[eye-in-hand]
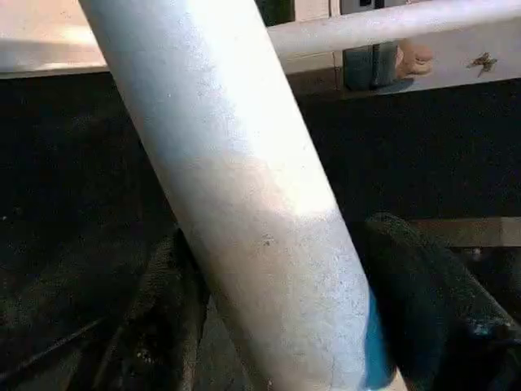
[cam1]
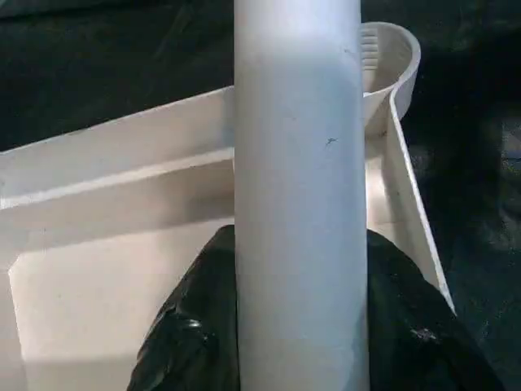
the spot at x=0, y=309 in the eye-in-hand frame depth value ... 0.154 m
